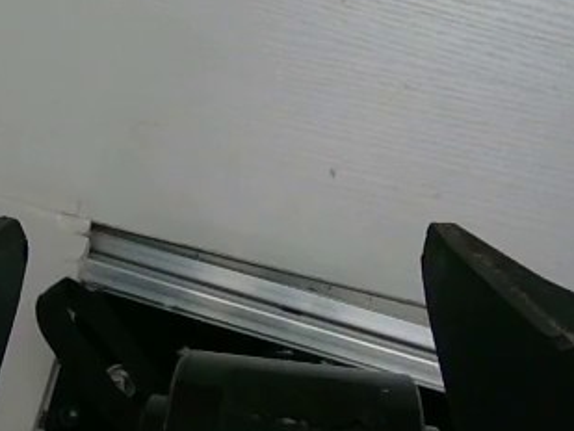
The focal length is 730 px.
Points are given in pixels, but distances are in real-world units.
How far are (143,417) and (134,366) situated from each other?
0.11 meters

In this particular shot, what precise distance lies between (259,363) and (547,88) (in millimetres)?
190

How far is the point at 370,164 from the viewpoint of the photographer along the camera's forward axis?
12.63 inches

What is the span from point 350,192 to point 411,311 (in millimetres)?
57

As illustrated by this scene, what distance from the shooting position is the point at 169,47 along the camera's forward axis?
32.1 centimetres

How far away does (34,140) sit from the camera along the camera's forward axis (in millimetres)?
323

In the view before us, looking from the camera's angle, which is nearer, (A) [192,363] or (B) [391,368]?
(A) [192,363]

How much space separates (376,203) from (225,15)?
0.350 ft

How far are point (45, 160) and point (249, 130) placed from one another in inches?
3.68

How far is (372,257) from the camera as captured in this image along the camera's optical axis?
0.32 m

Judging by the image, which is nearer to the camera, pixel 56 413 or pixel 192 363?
pixel 192 363

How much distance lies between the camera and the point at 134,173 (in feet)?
1.06

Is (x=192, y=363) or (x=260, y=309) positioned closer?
(x=192, y=363)

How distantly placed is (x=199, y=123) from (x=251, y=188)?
0.122 feet

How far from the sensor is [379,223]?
0.32 meters

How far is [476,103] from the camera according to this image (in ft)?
1.05

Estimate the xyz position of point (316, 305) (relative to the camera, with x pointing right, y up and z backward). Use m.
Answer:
(0.012, -0.039, -0.322)

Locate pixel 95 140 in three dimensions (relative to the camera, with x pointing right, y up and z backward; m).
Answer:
(-0.086, 0.034, -0.322)

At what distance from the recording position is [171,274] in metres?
0.32

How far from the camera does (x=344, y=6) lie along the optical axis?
1.050 feet

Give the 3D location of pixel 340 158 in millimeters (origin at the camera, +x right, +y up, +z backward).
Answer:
(23, 25, -321)
